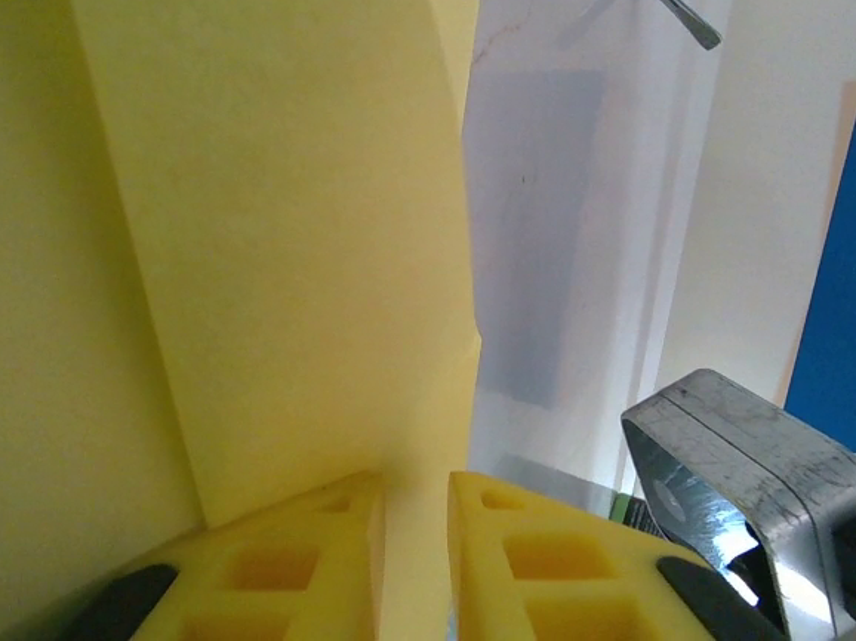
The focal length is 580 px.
1. Which way is the folded paper at (270,227) from the gripper, left or right?
left
2. Find how much the folded paper at (270,227) is above or below the end effector axis, per the wrist camera. [cm]
4.9 up
3. Tell me the distance between the camera and the folded paper at (270,227). [cm]
6.8
